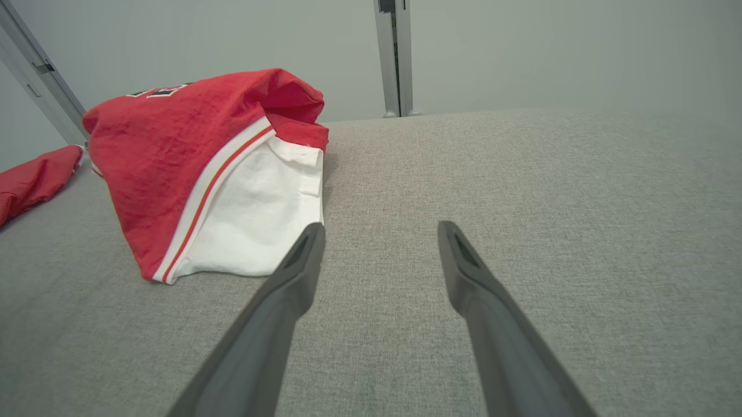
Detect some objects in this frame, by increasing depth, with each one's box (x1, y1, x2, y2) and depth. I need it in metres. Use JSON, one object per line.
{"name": "red cloth", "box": [83, 69, 328, 280], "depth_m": 0.217}
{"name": "red and white shirt", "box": [83, 69, 328, 284], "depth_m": 0.229}

